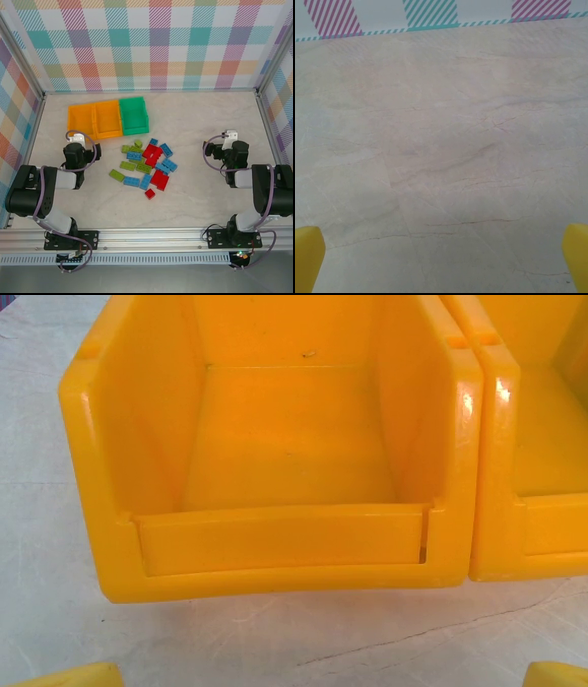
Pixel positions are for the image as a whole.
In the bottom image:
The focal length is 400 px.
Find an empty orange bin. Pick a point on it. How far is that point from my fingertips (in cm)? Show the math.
Where the fingertips would meet: pixel (322, 684), depth ≈ 9.3 cm
Empty orange bin: pixel (275, 542), depth ≈ 12.5 cm
Ahead = object depth - fingertip depth = 12.5 - 9.3 = 3.2 cm
Right of the fingertips ≈ -1.5 cm
Down from the fingertips ≈ -3.3 cm
Distance = √(ahead² + right² + down²) = √(3.2² + (-1.5)² + (-3.3)²) = 4.8 cm
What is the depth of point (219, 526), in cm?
12.3
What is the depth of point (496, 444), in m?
0.119
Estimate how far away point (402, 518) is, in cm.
12.5
